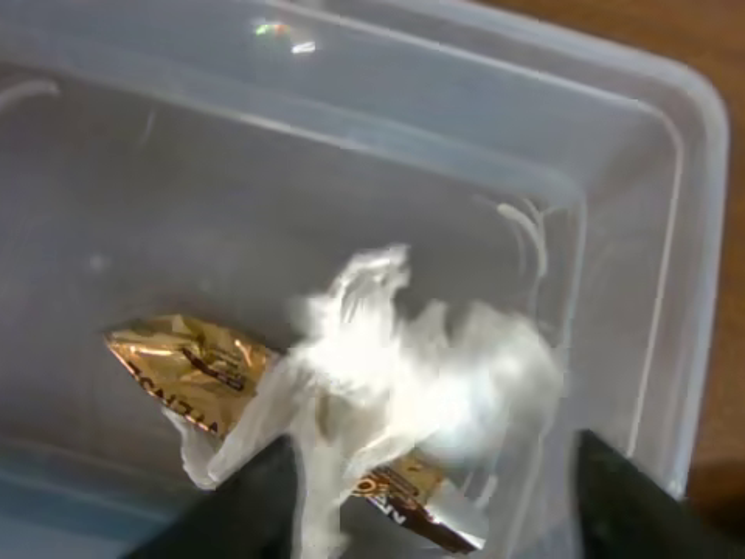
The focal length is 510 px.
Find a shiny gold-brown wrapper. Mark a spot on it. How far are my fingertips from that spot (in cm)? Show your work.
Where the fingertips would meet: at (435, 459), depth ≈ 9.5 cm
Shiny gold-brown wrapper: at (196, 364), depth ≈ 20.1 cm
Ahead = object depth - fingertip depth = 20.1 - 9.5 = 10.6 cm
Right of the fingertips ≈ -9.7 cm
Down from the fingertips ≈ 0.0 cm
Distance = sqrt(ahead^2 + right^2 + down^2) = sqrt(10.6^2 + (-9.7)^2 + 0.0^2) = 14.4 cm
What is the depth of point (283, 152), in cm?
24.3
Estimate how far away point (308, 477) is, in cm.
16.9
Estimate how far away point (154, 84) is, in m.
0.242
